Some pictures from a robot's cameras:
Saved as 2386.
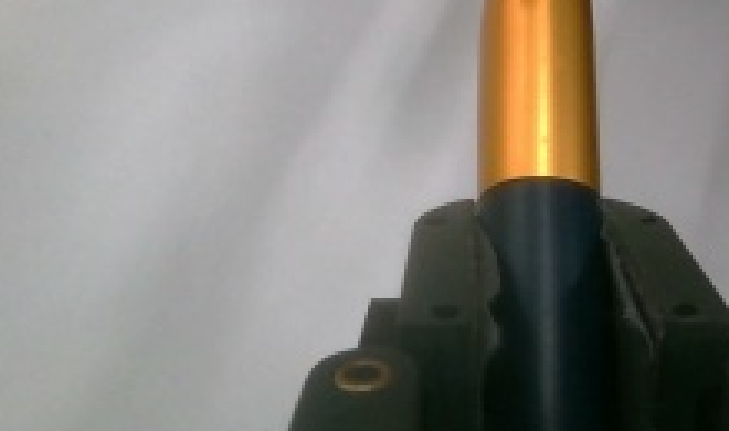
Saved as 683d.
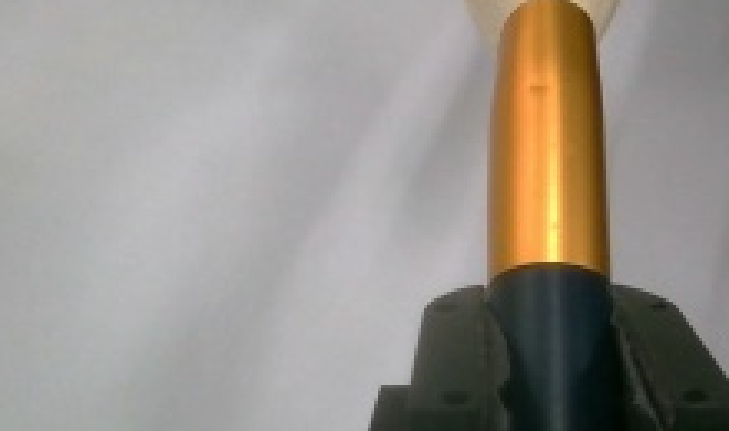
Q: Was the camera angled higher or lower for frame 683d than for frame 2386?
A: higher
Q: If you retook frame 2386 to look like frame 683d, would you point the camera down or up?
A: up
